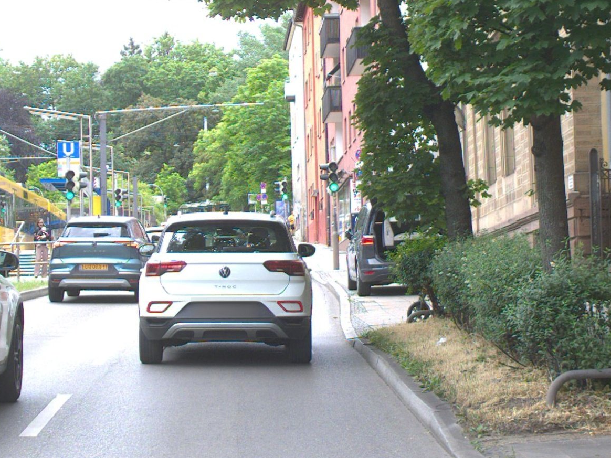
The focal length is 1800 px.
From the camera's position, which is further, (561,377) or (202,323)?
(202,323)

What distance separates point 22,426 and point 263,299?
184 inches

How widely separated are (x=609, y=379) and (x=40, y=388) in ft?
18.7

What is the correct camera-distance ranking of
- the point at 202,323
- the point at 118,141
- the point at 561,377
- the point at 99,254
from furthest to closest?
1. the point at 118,141
2. the point at 99,254
3. the point at 202,323
4. the point at 561,377

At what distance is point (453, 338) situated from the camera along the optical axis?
59.2 ft

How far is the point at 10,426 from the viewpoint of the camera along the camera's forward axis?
506 inches

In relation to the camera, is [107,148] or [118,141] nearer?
[107,148]

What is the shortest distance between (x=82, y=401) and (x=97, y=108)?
43352 mm

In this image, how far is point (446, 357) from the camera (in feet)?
53.5

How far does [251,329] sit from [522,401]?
5.06m

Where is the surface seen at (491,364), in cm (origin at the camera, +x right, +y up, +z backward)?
(159, -115, -1542)

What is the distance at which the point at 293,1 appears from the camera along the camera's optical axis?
2256cm

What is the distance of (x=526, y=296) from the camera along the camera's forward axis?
1347cm

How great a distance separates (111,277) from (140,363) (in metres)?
12.8

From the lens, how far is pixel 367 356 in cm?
1921

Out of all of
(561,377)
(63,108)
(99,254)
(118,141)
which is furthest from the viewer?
(118,141)

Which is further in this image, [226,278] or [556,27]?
[226,278]

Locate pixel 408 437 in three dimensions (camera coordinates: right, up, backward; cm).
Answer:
(71, -144, -1252)

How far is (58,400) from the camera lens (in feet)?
47.8

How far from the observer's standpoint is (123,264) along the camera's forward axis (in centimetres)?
3086

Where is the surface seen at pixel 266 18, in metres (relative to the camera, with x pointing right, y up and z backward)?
(-0.50, 2.73, -23.50)

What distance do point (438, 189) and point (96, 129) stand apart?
3790 centimetres

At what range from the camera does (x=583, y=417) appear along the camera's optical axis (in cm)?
1170
